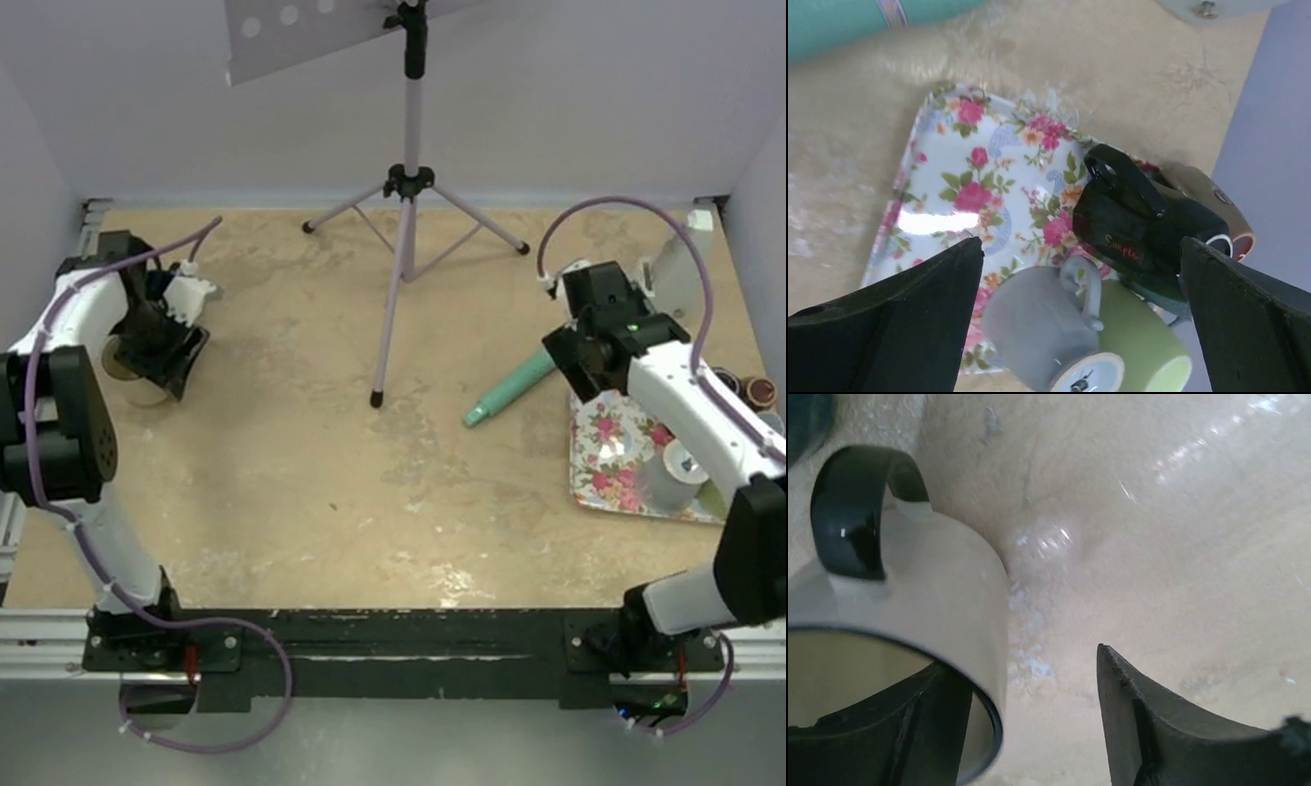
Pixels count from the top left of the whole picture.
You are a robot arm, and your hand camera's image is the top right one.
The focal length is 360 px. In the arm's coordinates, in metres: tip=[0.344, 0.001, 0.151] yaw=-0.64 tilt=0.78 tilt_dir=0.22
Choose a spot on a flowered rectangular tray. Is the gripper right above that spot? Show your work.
Flowered rectangular tray: pixel (968, 171)
Where the gripper would land: (981, 198)
Gap right in the picture ~ -0.008 m
Gap up in the picture ~ 0.021 m
Picture right, in the arm's axes = (cos(yaw), sin(yaw)) = (cos(-0.64), sin(-0.64)) = (0.802, -0.597)
Picture up, in the arm's axes = (-sin(yaw), cos(yaw)) = (0.597, 0.802)
Move = gap right * picture right + gap up * picture up = -0.008 * (0.802, -0.597) + 0.021 * (0.597, 0.802) = (0.006, 0.022) m
Target = tip + move = (0.344, 0.001) + (0.006, 0.022) = (0.350, 0.023) m
Length of the move = sqrt(0.006**2 + 0.022**2) = 0.023 m
Lined up (within 0.02 m)? 0.023 >= 0.02, so no
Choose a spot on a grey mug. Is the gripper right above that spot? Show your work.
Grey mug: pixel (1037, 318)
Where the gripper would land: (981, 198)
Gap right in the picture ~ 0.024 m
Gap up in the picture ~ -0.087 m
Picture right, in the arm's axes = (cos(yaw), sin(yaw)) = (cos(-0.64), sin(-0.64)) = (0.802, -0.597)
Picture up, in the arm's axes = (-sin(yaw), cos(yaw)) = (0.597, 0.802)
Move = gap right * picture right + gap up * picture up = 0.024 * (0.802, -0.597) + (-0.087) * (0.597, 0.802) = (-0.033, -0.084) m
Target = tip + move = (0.344, 0.001) + (-0.033, -0.084) = (0.311, -0.083) m
Length of the move = sqrt((-0.033)**2 + (-0.084)**2) = 0.090 m
Lined up (within 0.02 m)? 0.090 >= 0.02, so no
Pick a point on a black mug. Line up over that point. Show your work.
Black mug: pixel (1140, 224)
Where the gripper would land: (981, 198)
Gap right in the picture ~ 0.094 m
Gap up in the picture ~ -0.019 m
Picture right, in the arm's axes = (cos(yaw), sin(yaw)) = (cos(-0.64), sin(-0.64)) = (0.802, -0.597)
Picture up, in the arm's axes = (-sin(yaw), cos(yaw)) = (0.597, 0.802)
Move = gap right * picture right + gap up * picture up = 0.094 * (0.802, -0.597) + (-0.019) * (0.597, 0.802) = (0.064, -0.071) m
Target = tip + move = (0.344, 0.001) + (0.064, -0.071) = (0.408, -0.070) m
Length of the move = sqrt(0.064**2 + (-0.071)**2) = 0.096 m
Already lined up (within 0.02 m)? 0.096 >= 0.02, so no
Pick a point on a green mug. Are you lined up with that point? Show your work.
Green mug: pixel (1140, 352)
Where the gripper would land: (981, 198)
Gap right in the picture ~ 0.099 m
Gap up in the picture ~ -0.128 m
Picture right, in the arm's axes = (cos(yaw), sin(yaw)) = (cos(-0.64), sin(-0.64)) = (0.802, -0.597)
Picture up, in the arm's axes = (-sin(yaw), cos(yaw)) = (0.597, 0.802)
Move = gap right * picture right + gap up * picture up = 0.099 * (0.802, -0.597) + (-0.128) * (0.597, 0.802) = (0.003, -0.162) m
Target = tip + move = (0.344, 0.001) + (0.003, -0.162) = (0.347, -0.161) m
Length of the move = sqrt(0.003**2 + (-0.162)**2) = 0.162 m
Lined up (within 0.02 m)? 0.162 >= 0.02, so no
